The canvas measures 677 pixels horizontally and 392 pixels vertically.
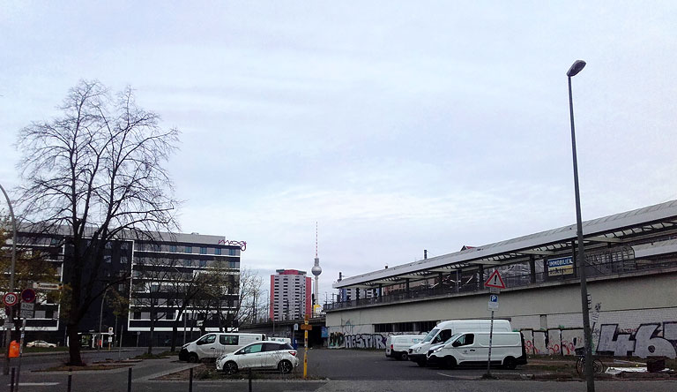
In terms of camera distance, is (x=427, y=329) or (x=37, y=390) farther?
(x=427, y=329)

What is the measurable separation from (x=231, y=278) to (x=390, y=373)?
133 feet

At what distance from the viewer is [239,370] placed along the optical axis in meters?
26.2

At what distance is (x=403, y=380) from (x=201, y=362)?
1915 centimetres

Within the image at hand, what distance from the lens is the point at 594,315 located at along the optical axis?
38875 millimetres

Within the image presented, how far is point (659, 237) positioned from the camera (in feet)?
129

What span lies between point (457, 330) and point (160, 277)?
37.7 metres

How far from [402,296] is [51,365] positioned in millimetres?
41797

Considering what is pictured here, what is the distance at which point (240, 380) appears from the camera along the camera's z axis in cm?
2362

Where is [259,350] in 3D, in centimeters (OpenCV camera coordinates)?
(-339, 661, 2669)

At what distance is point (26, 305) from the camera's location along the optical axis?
21828mm

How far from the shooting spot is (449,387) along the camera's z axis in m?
19.5

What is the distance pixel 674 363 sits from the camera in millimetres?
29484

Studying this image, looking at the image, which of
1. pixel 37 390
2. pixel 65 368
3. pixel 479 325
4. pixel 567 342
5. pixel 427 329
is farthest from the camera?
pixel 427 329

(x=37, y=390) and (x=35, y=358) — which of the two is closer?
(x=37, y=390)

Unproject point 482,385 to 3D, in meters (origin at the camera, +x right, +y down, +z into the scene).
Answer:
(4.68, 6.14, 20.16)

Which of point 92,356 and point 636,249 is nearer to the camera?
point 636,249

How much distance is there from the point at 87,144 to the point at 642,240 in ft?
113

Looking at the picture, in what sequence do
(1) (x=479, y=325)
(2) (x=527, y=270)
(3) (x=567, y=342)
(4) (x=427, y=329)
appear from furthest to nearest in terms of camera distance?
(4) (x=427, y=329)
(2) (x=527, y=270)
(3) (x=567, y=342)
(1) (x=479, y=325)

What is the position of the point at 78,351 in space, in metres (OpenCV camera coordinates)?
(-13.00, 7.76, 30.97)

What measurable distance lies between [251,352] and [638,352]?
22.9 m

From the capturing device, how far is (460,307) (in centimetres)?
5656

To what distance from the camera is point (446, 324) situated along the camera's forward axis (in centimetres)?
3500
